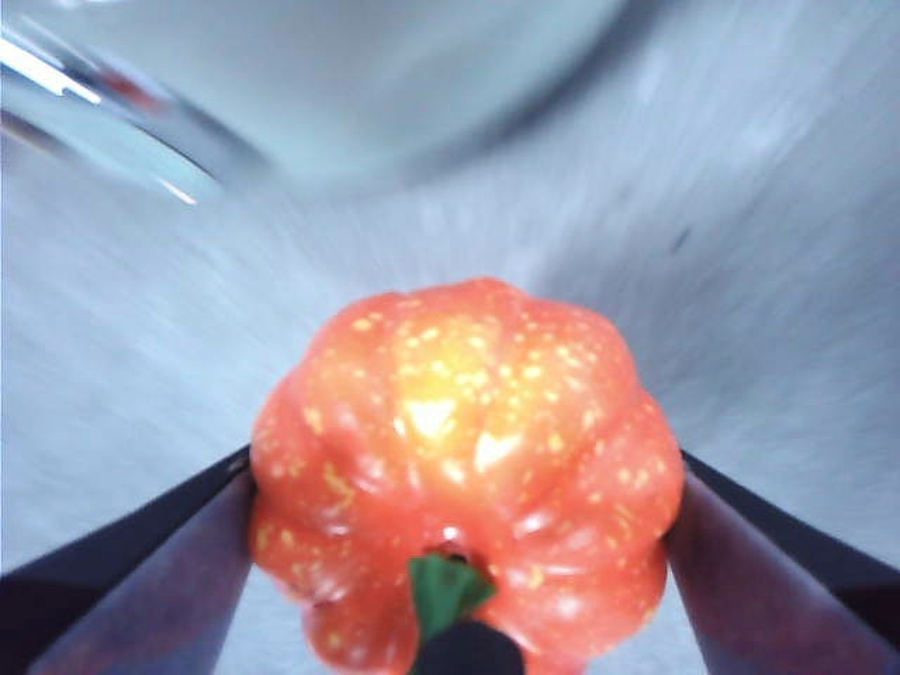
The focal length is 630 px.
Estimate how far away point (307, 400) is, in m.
0.099
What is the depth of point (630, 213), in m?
0.220
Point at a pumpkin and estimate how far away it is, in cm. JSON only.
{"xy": [467, 466], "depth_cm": 9.0}
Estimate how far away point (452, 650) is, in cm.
6.9
